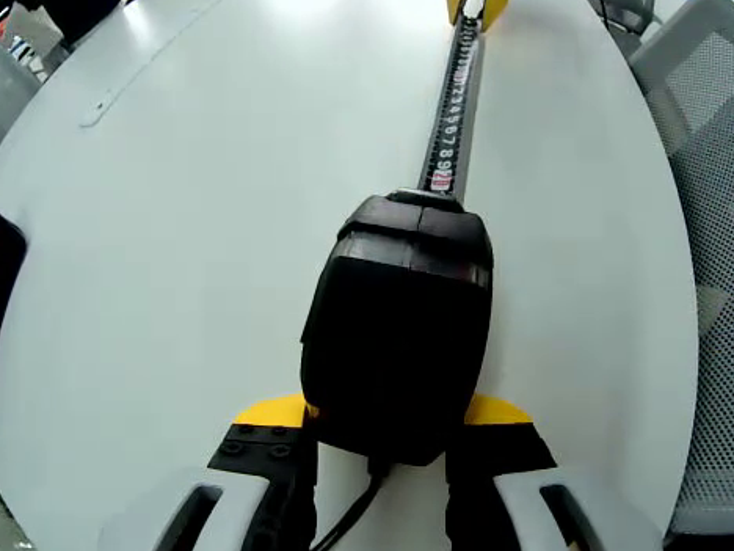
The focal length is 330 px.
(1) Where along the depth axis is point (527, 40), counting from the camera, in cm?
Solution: Approx. 24.6 cm.
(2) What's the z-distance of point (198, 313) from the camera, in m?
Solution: Approx. 0.174 m.
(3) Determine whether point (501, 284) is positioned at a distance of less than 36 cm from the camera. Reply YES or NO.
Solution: YES.
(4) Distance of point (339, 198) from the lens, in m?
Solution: Approx. 0.191 m.
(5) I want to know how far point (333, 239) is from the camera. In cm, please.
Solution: Approx. 18.2 cm.
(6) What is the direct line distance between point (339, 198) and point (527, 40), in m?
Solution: Approx. 0.269 m.
